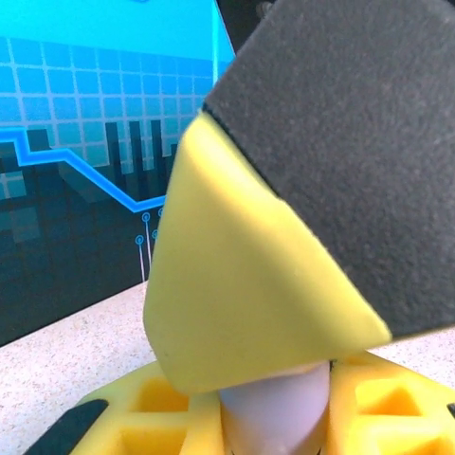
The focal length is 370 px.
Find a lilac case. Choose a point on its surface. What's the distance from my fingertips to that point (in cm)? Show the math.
Where the fingertips would meet: pixel (276, 362), depth ≈ 9.3 cm
Lilac case: pixel (276, 408), depth ≈ 5.9 cm
Ahead = object depth - fingertip depth = 5.9 - 9.3 = -3.4 cm
Right of the fingertips ≈ 0.0 cm
Down from the fingertips ≈ -0.5 cm
Straight-line distance = √(ahead² + right² + down²) = √((-3.4)² + 0.0² + (-0.5)²) = 3.4 cm
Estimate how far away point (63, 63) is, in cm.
50.5
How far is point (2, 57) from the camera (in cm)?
44.8
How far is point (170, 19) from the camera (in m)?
0.621
